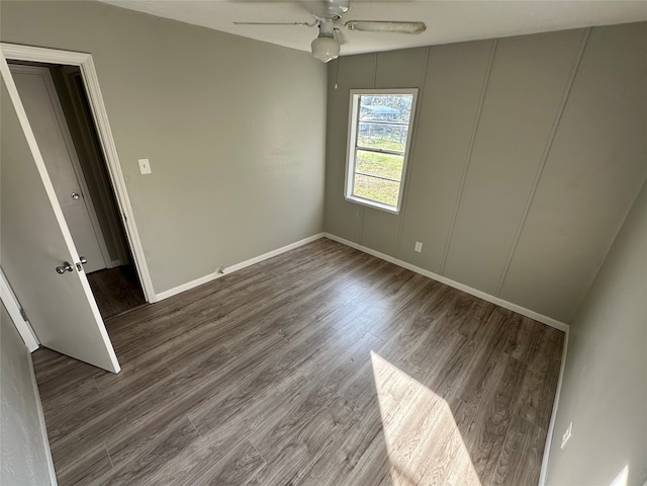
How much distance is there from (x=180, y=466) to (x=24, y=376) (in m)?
1.16

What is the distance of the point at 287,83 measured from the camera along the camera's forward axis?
319cm

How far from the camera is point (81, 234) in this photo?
3.16 m

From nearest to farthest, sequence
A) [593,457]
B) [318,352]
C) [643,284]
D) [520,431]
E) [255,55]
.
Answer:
1. [593,457]
2. [643,284]
3. [520,431]
4. [318,352]
5. [255,55]

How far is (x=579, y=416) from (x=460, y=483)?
2.28 ft

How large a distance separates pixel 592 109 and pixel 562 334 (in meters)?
1.91

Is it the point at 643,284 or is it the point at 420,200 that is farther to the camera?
the point at 420,200

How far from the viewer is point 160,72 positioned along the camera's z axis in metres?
2.29

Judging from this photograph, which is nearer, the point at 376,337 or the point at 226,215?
the point at 376,337

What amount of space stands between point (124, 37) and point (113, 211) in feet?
6.09

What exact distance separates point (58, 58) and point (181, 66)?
821 mm

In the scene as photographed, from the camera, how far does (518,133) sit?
2441 millimetres

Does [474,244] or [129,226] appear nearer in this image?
[129,226]

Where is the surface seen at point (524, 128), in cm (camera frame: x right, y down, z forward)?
(173, -99, 240)

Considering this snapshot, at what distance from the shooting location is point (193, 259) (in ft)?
9.93

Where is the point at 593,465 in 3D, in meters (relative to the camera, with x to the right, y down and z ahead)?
(1.00, 0.82, 1.04)

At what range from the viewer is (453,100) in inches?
107

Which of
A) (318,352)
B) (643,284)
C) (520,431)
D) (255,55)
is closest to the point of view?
(643,284)

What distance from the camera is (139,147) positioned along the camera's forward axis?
2.35 m

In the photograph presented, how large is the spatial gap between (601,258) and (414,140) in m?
1.94

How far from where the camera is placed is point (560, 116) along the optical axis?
222 cm

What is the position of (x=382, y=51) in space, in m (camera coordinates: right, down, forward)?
(0.64, -2.08, 3.03)

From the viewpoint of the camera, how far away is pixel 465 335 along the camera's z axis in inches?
99.2
